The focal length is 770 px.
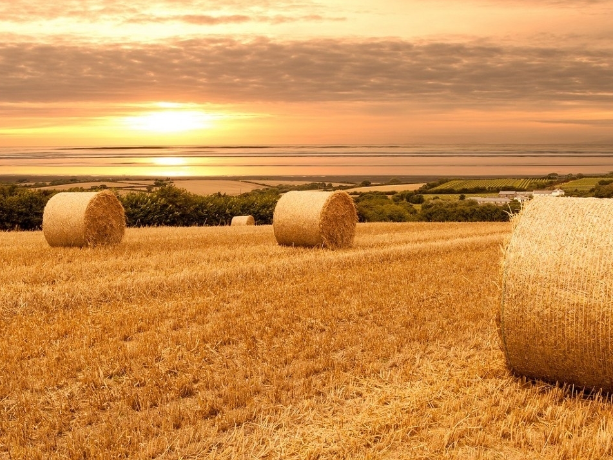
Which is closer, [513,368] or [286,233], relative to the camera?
[513,368]

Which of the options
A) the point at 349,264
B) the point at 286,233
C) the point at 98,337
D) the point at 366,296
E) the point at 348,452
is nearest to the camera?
the point at 348,452

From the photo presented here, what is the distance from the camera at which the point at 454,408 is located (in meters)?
6.78

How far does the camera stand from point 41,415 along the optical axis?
6167 mm

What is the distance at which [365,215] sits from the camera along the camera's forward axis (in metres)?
38.8

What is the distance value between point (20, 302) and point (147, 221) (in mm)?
20685

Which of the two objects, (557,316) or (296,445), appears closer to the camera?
(296,445)

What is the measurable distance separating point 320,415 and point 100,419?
1830 mm

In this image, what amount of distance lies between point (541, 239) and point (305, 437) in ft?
9.37

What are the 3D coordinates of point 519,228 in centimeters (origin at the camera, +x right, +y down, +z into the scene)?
(193, -1, 747)

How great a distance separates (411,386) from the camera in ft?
24.2

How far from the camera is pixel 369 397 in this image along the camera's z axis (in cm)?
700

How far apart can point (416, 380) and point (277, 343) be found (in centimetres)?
192

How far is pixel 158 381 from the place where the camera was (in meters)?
7.18

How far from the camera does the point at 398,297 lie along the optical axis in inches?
469

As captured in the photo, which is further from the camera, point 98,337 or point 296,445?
point 98,337

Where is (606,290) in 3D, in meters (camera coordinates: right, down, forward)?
(2.45, 0.50, 6.81)

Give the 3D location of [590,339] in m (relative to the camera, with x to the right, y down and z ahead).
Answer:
(2.36, 0.93, 6.93)

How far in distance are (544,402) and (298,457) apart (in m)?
2.55

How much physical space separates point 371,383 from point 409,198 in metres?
37.6

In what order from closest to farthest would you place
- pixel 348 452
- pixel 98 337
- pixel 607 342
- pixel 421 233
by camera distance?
pixel 348 452 → pixel 607 342 → pixel 98 337 → pixel 421 233

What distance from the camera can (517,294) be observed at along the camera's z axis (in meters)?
7.21

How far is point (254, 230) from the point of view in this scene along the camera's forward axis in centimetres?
2503
